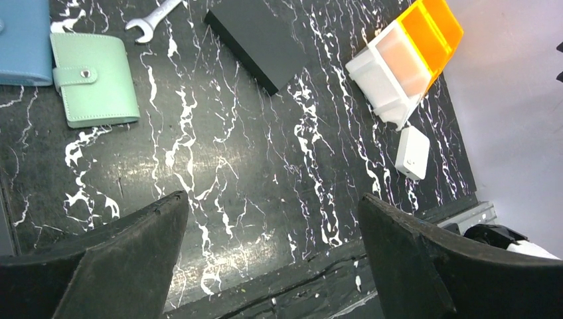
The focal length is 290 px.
Query: A stop to keep the wrench @ x=147, y=22 from being shoved away by the gripper should go on which side of the wrench @ x=147, y=22, right or left, in the camera's view?
Result: left
Query: Is the wrench @ x=147, y=22 neither left of the centre nor in the exact middle of the photo?
Result: no
